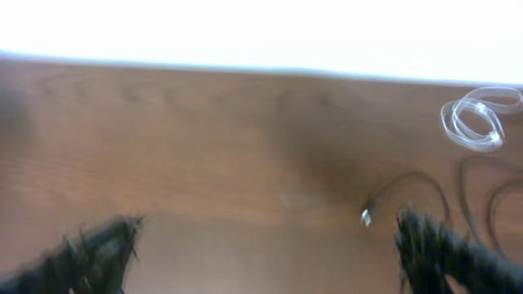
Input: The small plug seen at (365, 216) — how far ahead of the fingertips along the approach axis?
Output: 0.292 m
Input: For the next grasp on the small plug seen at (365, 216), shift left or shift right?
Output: right
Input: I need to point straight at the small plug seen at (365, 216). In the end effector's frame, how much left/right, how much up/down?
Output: right by 0.181 m, down by 0.228 m
